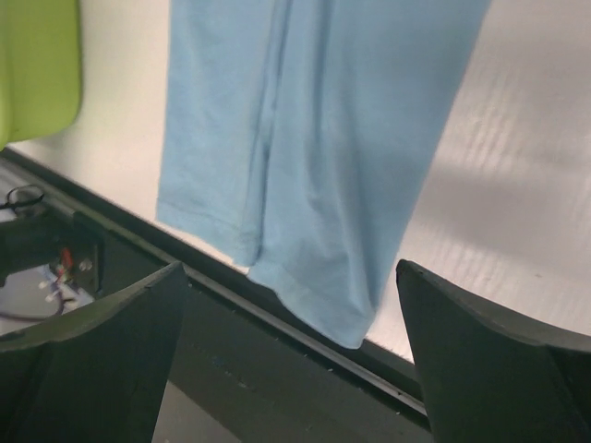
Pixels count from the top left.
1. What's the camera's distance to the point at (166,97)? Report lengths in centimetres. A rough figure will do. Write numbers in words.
Twenty-nine centimetres
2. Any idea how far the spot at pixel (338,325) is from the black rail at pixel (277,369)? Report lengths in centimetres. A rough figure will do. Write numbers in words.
Eight centimetres
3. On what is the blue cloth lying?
On a pale, flat surface
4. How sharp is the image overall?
The image is somewhat soft and blurred, with little fine detail visible.
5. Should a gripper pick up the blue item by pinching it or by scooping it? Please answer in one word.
Pinching
